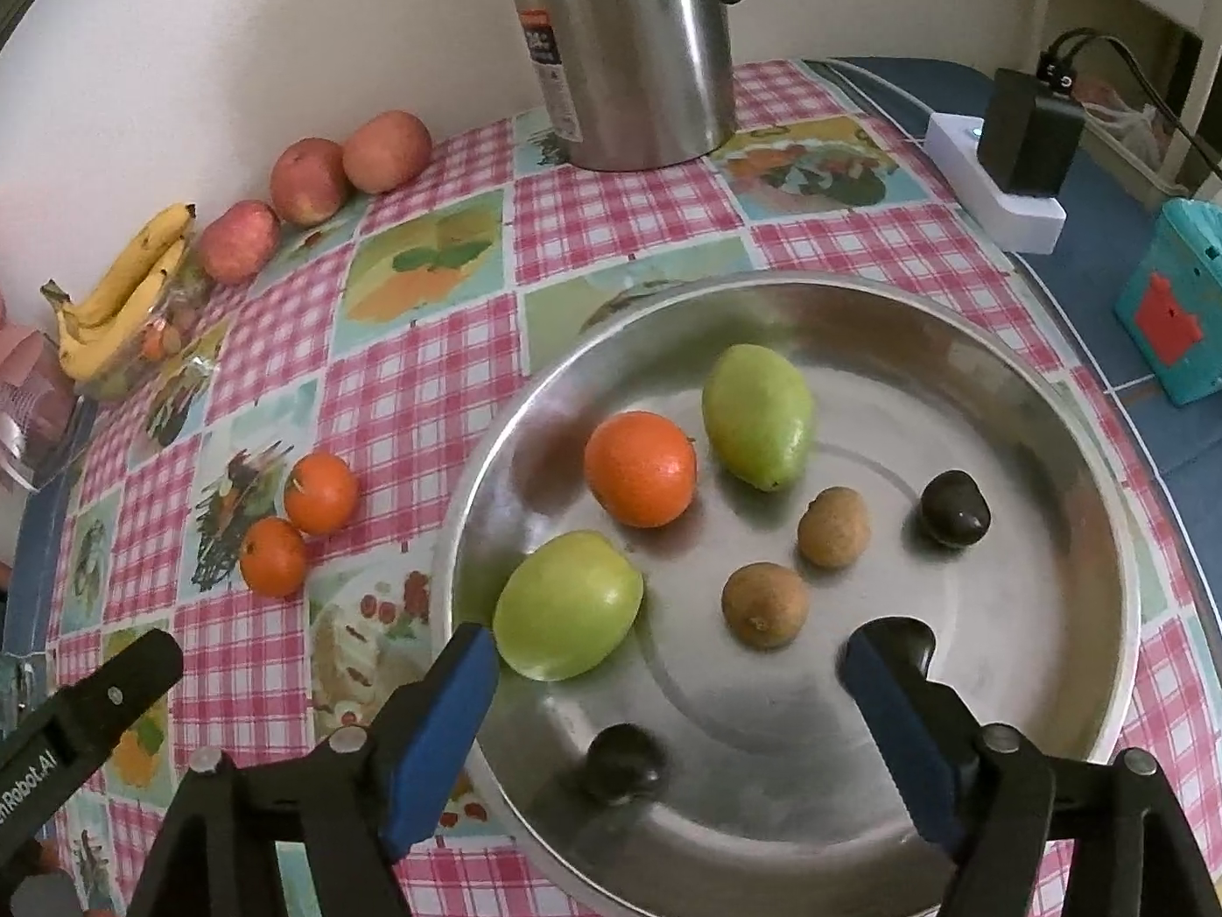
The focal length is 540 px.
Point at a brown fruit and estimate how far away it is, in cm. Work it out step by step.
Position in the image: (761, 599)
Edges: (721, 606), (808, 606)
Span in the image = 808 - 721 = 87 px
Actual span ≈ 2.7 cm
Distance from the camera = focal length * actual span / span in the image = 540 * 2.7 / 87 = 16.8 cm
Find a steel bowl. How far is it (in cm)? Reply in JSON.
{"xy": [776, 844], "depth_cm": 14.1}
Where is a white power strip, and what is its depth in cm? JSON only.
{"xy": [1024, 223], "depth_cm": 21.8}
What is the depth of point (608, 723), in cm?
16.6
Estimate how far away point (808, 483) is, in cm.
19.4
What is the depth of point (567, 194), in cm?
29.1
